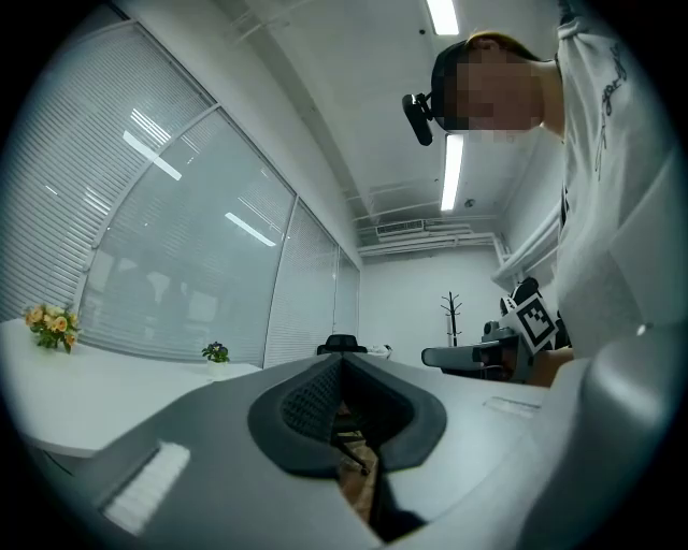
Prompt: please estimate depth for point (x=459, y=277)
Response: Along the camera's viewing axis, point (x=459, y=277) is 273.9 cm out.

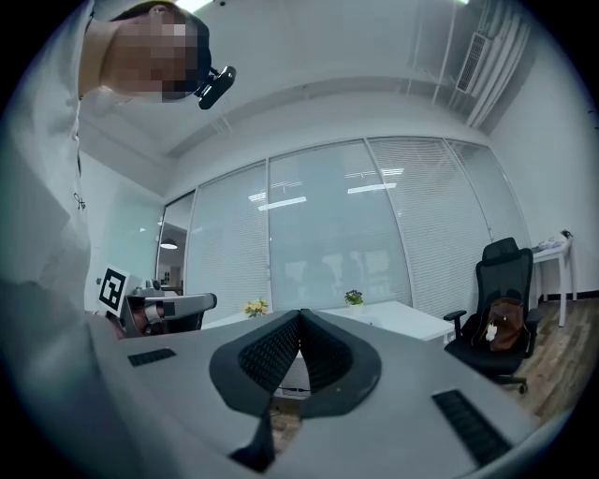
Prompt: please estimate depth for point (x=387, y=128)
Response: Along the camera's viewing axis, point (x=387, y=128) is 117.3 cm out.

